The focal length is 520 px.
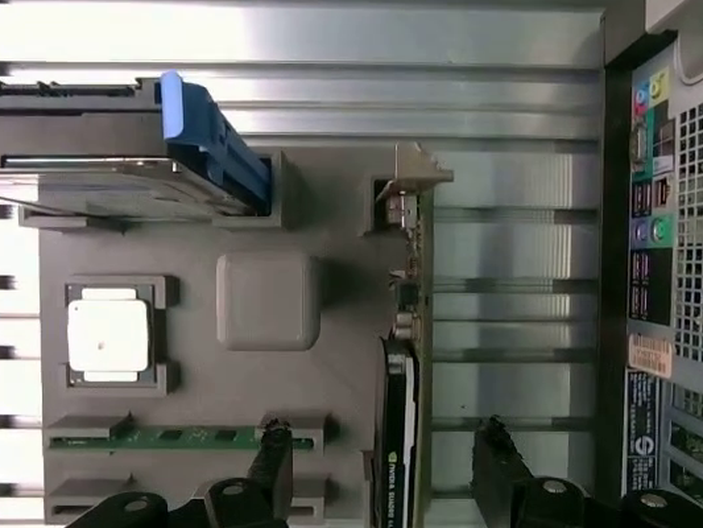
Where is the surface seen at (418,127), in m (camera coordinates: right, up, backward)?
(0.038, 0.076, -0.293)

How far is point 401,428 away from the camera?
0.693 feet

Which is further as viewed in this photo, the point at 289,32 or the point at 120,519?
the point at 289,32

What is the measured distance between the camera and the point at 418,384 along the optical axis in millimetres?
211

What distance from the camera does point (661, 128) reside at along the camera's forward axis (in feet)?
0.81

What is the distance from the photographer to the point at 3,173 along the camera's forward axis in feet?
0.48

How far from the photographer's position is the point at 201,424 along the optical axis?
11.31 inches

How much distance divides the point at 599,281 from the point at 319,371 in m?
0.16

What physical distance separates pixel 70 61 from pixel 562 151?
28.2 cm

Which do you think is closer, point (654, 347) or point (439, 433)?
point (654, 347)

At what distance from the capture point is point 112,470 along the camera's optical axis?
28.6 centimetres

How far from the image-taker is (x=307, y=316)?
0.489 feet

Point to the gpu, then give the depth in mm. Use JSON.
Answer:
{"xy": [397, 437], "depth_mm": 212}

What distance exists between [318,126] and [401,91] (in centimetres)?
5.0

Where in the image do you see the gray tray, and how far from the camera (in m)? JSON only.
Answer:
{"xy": [206, 390], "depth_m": 0.287}

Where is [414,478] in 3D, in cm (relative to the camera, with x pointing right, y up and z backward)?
(2.6, -9.0, -21.3)

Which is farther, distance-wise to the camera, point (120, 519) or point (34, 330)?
point (34, 330)

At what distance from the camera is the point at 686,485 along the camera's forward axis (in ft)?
0.82

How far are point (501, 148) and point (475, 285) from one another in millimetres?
79
